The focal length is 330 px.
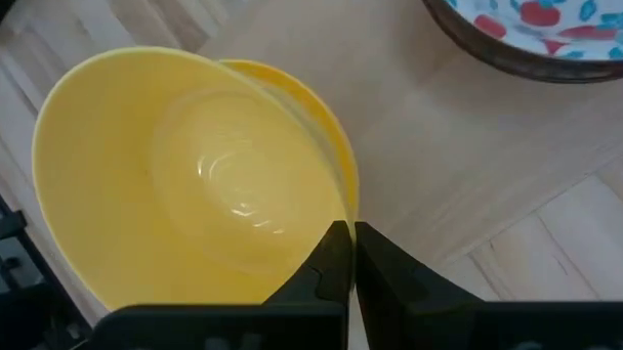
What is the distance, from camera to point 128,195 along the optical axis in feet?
0.496

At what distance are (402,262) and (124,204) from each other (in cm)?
12.9

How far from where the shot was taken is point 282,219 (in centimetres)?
14.7

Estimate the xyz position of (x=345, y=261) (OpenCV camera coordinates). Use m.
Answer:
(0.008, 0.020, 0.078)

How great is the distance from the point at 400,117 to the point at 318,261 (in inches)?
5.18

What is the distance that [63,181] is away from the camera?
13.3cm

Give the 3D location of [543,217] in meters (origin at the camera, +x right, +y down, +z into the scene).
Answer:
(0.213, 0.039, 0.298)

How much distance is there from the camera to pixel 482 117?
0.572 feet

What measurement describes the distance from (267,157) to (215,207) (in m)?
0.037

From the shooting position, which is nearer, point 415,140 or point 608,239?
point 415,140

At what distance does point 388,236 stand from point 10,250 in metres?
0.577

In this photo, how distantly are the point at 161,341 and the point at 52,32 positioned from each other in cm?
53.4

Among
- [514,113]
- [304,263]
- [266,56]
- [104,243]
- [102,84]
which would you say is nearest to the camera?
[304,263]

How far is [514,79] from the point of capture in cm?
16.8

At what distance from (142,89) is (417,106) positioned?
13.5 centimetres

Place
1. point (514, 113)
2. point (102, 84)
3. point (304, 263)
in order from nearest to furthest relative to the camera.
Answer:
point (304, 263), point (102, 84), point (514, 113)

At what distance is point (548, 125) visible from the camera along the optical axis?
6.52 inches

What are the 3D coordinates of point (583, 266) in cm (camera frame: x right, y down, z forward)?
(24.7, 8.3, 29.3)

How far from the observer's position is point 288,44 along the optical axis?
0.654 feet

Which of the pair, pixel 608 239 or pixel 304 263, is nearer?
pixel 304 263

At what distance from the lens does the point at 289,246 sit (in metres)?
0.149

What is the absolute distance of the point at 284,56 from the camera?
201mm

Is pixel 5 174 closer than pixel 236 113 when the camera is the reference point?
No
